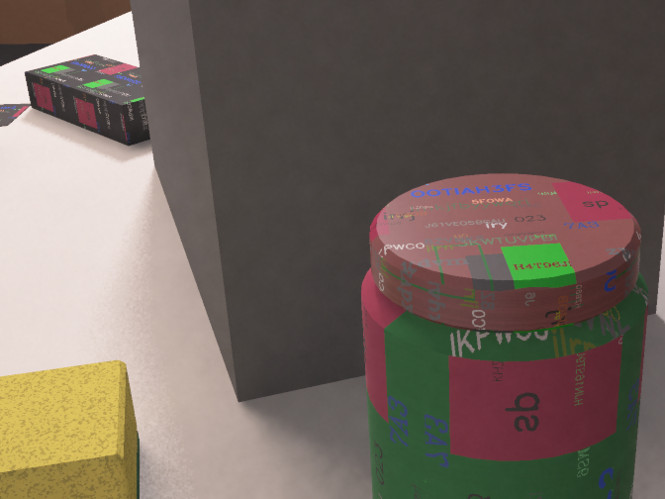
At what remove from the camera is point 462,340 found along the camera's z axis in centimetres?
25.5

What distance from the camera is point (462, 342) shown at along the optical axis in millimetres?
255

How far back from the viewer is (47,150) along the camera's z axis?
73.2 cm

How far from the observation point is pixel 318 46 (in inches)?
14.84

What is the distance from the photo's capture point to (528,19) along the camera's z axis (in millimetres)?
395

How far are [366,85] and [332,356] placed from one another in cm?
11.9

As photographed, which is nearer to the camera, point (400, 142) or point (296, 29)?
point (296, 29)

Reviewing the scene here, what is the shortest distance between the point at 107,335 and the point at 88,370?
0.10m

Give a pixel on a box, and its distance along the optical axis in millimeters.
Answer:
(93, 96), 743 millimeters

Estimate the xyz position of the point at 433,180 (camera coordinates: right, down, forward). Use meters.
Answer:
(0.041, -0.028, 0.413)

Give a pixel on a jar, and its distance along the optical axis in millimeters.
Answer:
(504, 342), 252 millimeters

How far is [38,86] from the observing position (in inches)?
31.65

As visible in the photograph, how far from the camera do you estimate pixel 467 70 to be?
1.303 ft

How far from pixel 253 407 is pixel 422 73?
15.4cm

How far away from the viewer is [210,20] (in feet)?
1.19

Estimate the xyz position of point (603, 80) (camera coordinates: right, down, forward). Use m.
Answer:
(0.112, -0.070, 0.415)

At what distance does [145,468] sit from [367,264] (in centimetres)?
11.9

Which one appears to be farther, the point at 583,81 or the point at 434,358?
the point at 583,81

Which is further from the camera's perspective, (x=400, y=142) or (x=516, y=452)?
(x=400, y=142)
